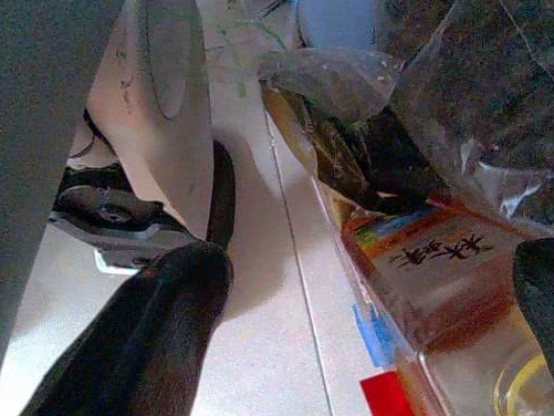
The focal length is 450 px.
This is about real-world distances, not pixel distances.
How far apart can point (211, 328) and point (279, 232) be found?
1.657 feet

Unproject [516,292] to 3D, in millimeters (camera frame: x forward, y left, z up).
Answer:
(100, -55, -19)

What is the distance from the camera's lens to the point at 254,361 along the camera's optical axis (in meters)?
0.57

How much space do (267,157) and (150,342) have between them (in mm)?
553

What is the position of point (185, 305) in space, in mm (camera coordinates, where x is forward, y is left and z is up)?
(77, 16, -17)

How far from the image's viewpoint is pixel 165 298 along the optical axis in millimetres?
73

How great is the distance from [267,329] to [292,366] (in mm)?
57

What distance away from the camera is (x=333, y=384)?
55.7cm

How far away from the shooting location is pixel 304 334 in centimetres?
56.9

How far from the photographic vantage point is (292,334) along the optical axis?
56.9cm

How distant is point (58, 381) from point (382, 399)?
279 mm

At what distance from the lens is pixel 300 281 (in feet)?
1.92

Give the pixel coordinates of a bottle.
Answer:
[460,312]

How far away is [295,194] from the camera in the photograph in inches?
23.48

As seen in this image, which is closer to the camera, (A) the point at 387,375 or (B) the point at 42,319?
(A) the point at 387,375

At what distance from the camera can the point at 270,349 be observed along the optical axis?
1.862 feet

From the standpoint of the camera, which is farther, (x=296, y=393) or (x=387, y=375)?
(x=296, y=393)
